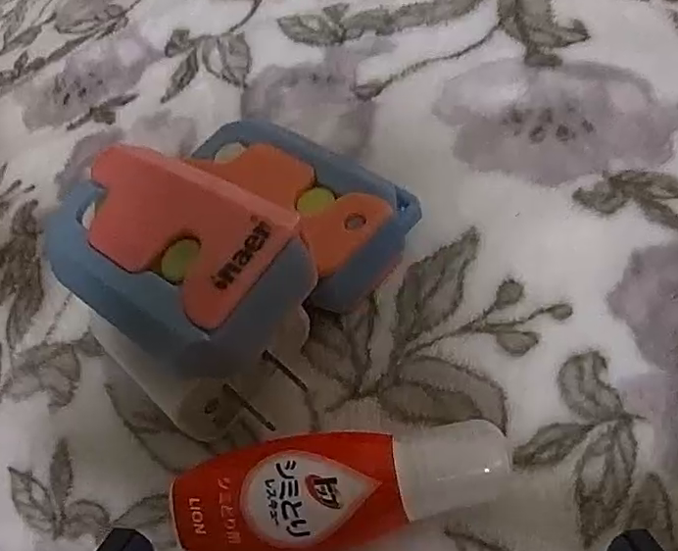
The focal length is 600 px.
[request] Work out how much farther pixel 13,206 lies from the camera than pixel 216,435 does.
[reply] 8.3cm
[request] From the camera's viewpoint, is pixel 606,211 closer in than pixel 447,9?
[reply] Yes
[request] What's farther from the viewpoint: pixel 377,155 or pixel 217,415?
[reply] Pixel 377,155
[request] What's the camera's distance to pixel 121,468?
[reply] 15.6cm
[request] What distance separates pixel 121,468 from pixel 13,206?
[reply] 13.9cm
